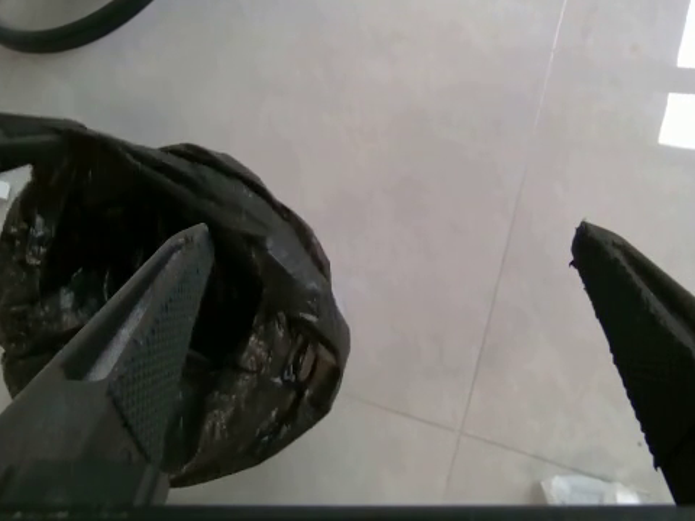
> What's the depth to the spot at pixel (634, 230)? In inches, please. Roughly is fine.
20 in.
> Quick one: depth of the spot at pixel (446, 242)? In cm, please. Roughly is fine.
54 cm.
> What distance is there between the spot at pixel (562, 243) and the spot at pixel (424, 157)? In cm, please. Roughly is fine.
19 cm.
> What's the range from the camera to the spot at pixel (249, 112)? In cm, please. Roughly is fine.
61 cm.
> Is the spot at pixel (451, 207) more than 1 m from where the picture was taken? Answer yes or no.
No.
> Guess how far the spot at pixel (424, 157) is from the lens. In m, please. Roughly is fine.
0.56 m.
